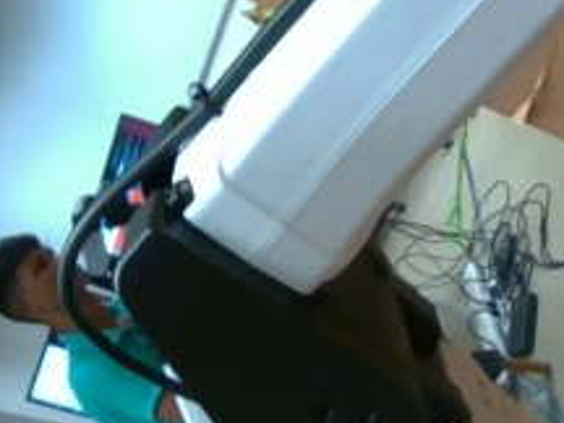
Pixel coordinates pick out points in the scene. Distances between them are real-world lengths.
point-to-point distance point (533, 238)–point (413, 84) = 259 centimeters.
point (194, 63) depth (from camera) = 425 centimeters.
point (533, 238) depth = 271 centimeters.
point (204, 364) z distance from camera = 28 centimeters.
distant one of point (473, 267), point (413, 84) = Point (473, 267).
